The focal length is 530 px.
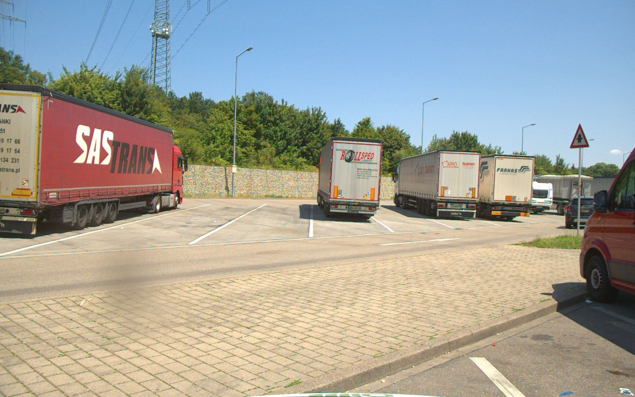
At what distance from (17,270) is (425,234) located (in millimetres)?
15004

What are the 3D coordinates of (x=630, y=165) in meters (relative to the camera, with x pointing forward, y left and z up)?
(7.58, -4.36, 0.41)

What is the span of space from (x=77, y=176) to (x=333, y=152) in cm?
1297

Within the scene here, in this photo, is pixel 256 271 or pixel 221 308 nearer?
pixel 221 308

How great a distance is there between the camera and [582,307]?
7.54 meters

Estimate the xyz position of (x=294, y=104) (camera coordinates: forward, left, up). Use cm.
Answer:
(5906, 313, 956)

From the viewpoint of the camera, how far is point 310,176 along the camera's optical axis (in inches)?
2207

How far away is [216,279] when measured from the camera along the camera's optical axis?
8146 millimetres

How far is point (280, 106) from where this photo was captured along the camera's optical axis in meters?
58.7

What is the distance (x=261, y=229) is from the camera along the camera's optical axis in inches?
808

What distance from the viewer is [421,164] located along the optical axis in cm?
3707

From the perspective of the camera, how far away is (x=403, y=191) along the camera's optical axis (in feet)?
142

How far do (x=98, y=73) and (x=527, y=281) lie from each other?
4223 centimetres

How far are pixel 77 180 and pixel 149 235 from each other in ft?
9.29

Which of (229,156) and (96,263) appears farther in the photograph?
(229,156)

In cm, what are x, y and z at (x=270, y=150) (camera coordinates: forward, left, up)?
(5394, 532, 430)

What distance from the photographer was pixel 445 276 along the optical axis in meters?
9.28

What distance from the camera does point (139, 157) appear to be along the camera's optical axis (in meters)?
22.8

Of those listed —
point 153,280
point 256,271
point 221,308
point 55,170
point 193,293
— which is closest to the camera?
point 221,308

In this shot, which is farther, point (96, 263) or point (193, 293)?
point (96, 263)

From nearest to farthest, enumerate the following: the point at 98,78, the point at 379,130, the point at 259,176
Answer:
the point at 98,78 → the point at 259,176 → the point at 379,130

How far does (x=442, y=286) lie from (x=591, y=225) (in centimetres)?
258

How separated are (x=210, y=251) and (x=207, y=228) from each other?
6738mm
